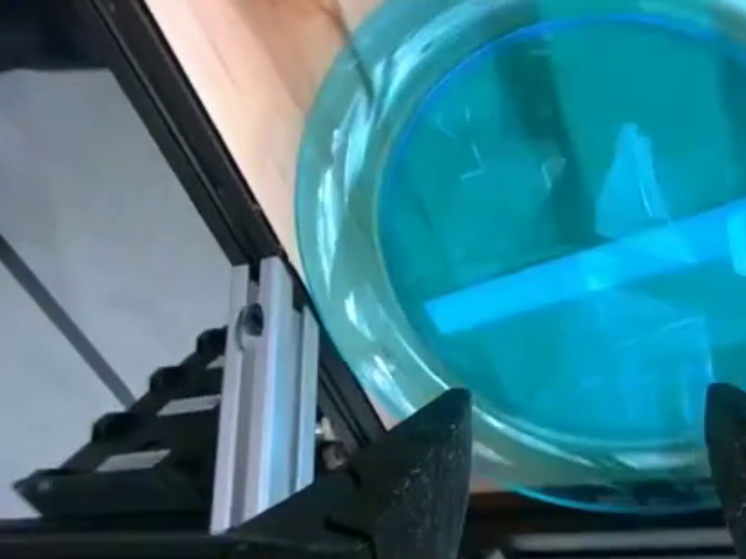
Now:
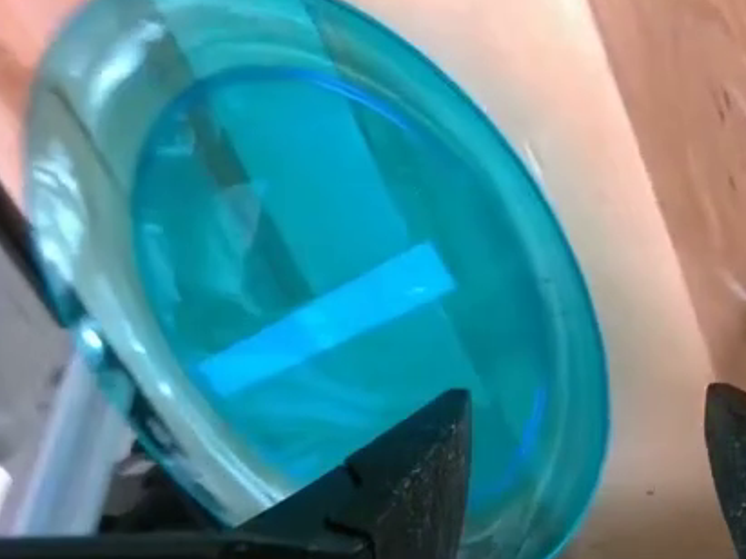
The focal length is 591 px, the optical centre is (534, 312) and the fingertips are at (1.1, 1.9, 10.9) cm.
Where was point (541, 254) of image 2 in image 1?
out of view
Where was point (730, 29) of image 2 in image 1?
out of view
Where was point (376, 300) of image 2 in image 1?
[674, 247]
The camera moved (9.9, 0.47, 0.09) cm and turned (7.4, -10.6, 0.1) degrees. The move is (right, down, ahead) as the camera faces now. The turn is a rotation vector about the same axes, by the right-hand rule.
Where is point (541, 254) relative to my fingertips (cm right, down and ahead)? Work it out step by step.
Match in image 1: out of view, so can't triangulate
Depth by eye ~ 11.8 cm
Right of the camera = (x - centre x) * depth / focal length = (541 - 534) * 11.8 / 591 = 0.1 cm
Down from the camera = (y - centre y) * depth / focal length = (254 - 312) * 11.8 / 591 = -1.2 cm
From the fingertips = (right, down, depth) - fingertips = (0.1, -1.2, 11.8) - (1.1, 1.9, 10.9) = (-1.0, -3.1, 0.9) cm
Between the fingers? no
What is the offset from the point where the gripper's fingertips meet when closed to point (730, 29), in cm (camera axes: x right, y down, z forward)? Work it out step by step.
Match in image 1: out of view, so can't triangulate
Depth by eye ~ 9.0 cm
Right of the camera = (x - centre x) * depth / focal length = (730 - 534) * 9.0 / 591 = 3.0 cm
Down from the camera = (y - centre y) * depth / focal length = (29 - 312) * 9.0 / 591 = -4.3 cm
From the fingertips = (right, down, depth) - fingertips = (3.0, -4.3, 9.0) - (1.1, 1.9, 10.9) = (1.9, -6.2, -1.9) cm
Between the fingers? no
